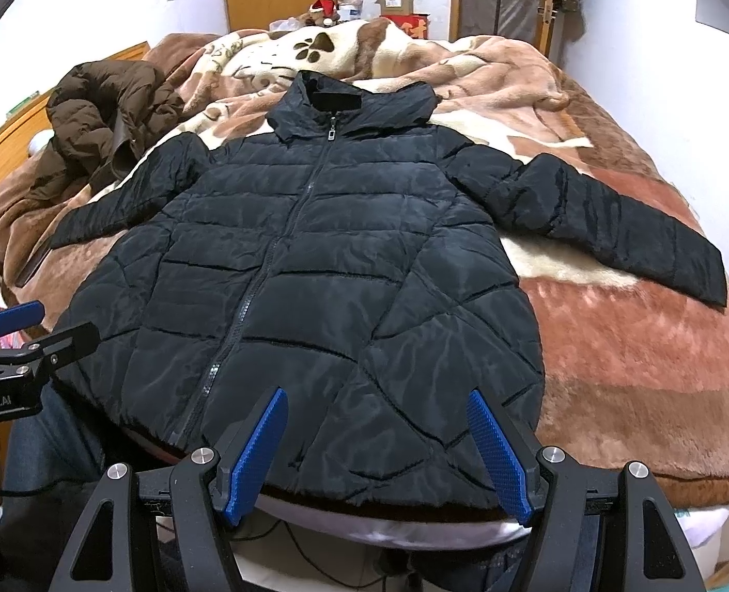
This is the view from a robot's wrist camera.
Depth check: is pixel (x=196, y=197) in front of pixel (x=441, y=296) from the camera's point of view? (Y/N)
N
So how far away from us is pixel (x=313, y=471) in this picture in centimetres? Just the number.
17.8
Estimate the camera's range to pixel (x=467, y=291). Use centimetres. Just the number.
25.8
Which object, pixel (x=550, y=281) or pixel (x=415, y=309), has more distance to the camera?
pixel (x=550, y=281)
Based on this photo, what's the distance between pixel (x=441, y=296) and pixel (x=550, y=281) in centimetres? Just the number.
16.1
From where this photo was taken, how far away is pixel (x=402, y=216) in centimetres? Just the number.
34.0
